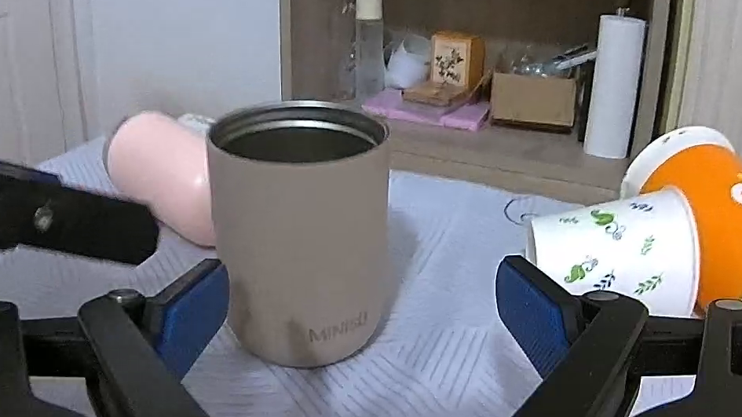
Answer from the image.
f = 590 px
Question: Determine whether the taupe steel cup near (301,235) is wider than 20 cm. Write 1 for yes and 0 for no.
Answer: 0

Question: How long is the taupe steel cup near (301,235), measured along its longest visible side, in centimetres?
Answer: 12.0 cm

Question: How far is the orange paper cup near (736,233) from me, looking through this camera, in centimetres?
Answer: 25.4 cm

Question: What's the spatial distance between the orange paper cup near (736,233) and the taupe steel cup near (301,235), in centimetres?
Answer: 21.8 cm

